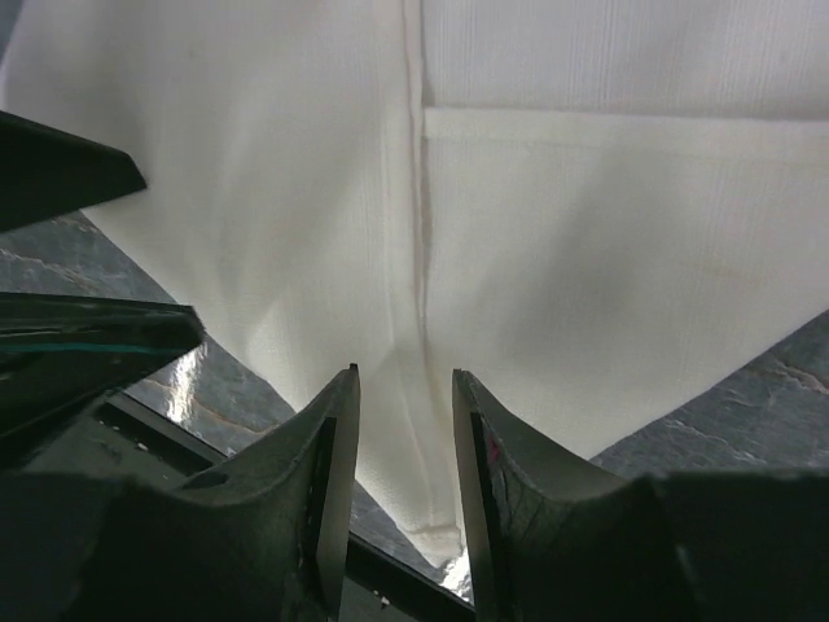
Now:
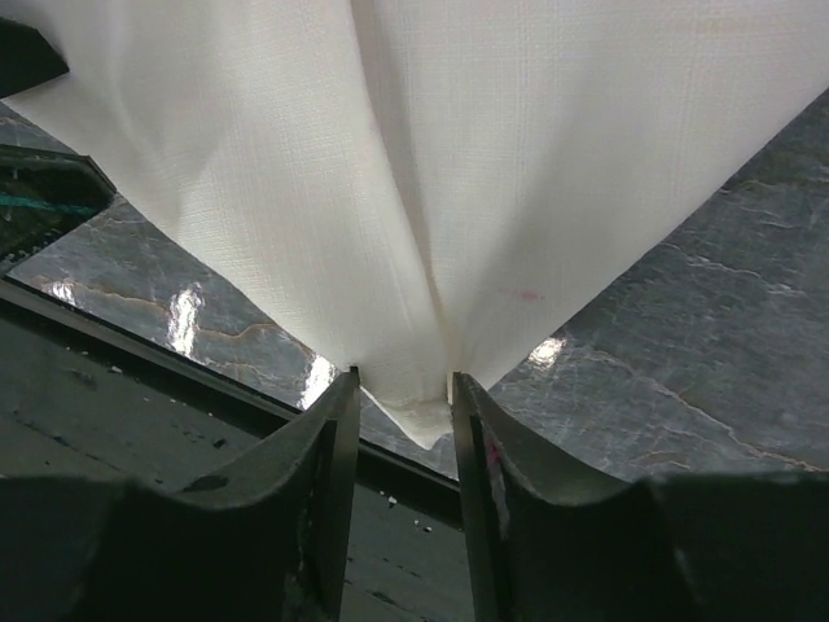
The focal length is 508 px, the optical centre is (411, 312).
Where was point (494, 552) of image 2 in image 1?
on the gripper
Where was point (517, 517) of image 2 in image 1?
on the gripper
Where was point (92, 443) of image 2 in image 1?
hidden
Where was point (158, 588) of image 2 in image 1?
on the gripper
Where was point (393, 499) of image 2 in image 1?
[385, 600]
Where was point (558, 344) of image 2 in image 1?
hidden
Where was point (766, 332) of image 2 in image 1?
hidden
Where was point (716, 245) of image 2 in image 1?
[690, 412]
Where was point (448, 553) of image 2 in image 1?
out of view
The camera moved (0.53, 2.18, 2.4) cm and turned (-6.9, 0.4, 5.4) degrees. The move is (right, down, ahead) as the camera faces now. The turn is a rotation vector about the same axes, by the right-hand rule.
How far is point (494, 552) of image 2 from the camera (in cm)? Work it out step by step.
In image 1: it moves with the camera, so can't triangulate
Estimated depth ≈ 7.3 cm
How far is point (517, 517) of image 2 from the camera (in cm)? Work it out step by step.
In image 1: it moves with the camera, so can't triangulate
Estimated depth ≈ 5.8 cm
